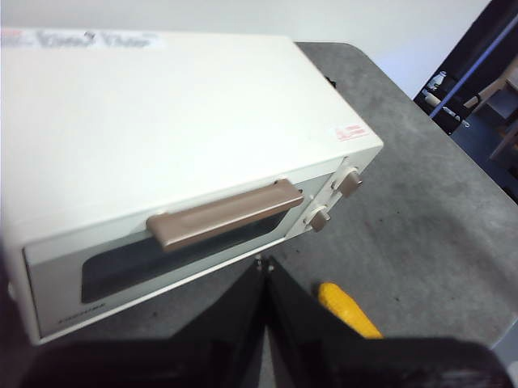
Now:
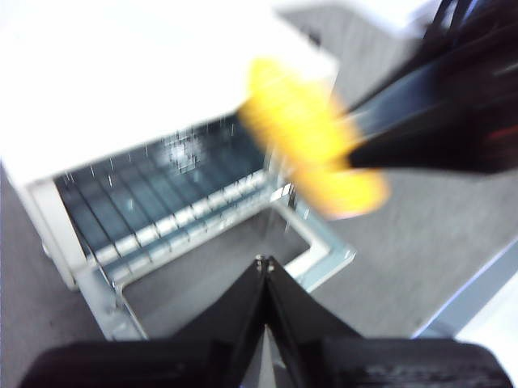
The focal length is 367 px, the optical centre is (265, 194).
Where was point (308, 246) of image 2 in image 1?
hidden
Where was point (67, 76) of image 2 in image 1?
[91, 95]
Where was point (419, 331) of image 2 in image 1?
out of view
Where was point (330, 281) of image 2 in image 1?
hidden
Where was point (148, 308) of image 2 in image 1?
hidden
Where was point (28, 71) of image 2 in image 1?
[42, 79]
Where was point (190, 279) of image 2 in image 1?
hidden
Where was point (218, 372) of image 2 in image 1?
on the gripper
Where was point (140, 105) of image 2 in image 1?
[177, 150]
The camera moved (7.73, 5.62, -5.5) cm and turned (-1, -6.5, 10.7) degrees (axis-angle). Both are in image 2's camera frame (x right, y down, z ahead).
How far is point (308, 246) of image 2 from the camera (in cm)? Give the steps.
Same point in image 1: hidden, so can't triangulate
Depth ≈ 48.0 cm
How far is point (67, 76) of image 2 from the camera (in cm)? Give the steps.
Same point in image 1: (91, 95)
Lens distortion: small
Corrected for the turn = (91, 95) rotated by (1, 6.5, -10.7) degrees = (124, 122)
Disparity in x = 124 − 67 = 57 px
Pixels from centre = 124 − 265 = -141 px
Depth = (focal length × move right − pixels from centre × move ahead) ÷ disparity = (367 × 7.73 − (-141) × (-5.5)) ÷ 57 = (2836.91 − 775.5) ÷ 57 = 2061.41 ÷ 57 = 36.2 cm
